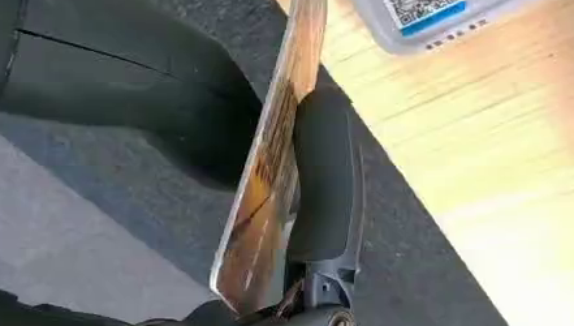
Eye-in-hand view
camera to the point at column 435, row 121 distance pls
(Unit: centimetres) Tell me briefly.
Depth: 25.4 cm.

Please compute the straight-line distance between the point at column 531, row 102 and the point at column 435, row 153. (Unit: centimetres) Tell me briefly.
About 4.7 cm.

What depth does the camera see the point at column 551, row 211 at? (Unit: centimetres) Tell me briefly.
Close to 28.5 cm.

Report the depth value at the point at column 531, row 102. (Unit: centimetres) Tell me briefly.
Somewhere near 24.2 cm.

Please report the distance between the lens and the point at column 147, row 184. (Unit: centimetres) Tell me briefly.
Looks like 150.0 cm.

